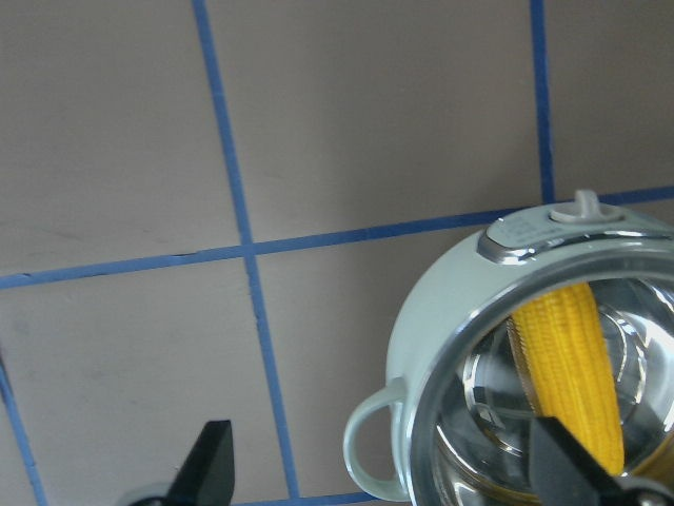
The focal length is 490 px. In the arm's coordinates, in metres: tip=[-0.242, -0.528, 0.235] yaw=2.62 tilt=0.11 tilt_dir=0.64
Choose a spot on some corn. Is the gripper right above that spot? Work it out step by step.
Corn: pixel (558, 345)
Going straight down, the gripper lands at: (368, 265)
Offset right in the picture ~ 0.117 m
Offset up in the picture ~ -0.029 m
Picture right, in the arm's axes = (cos(yaw), sin(yaw)) = (cos(2.62), sin(2.62)) = (-0.867, 0.498)
Picture up, in the arm's axes = (-sin(yaw), cos(yaw)) = (-0.498, -0.867)
Move = offset right * picture right + offset up * picture up = 0.117 * (-0.867, 0.498) + (-0.029) * (-0.498, -0.867) = (-0.087, 0.083) m
Goal = tip + move = (-0.242, -0.528) + (-0.087, 0.083) = (-0.329, -0.445) m
Length of the move = sqrt((-0.087)**2 + 0.083**2) = 0.120 m
Lined up (within 0.02 m)? 0.120 >= 0.02, so no
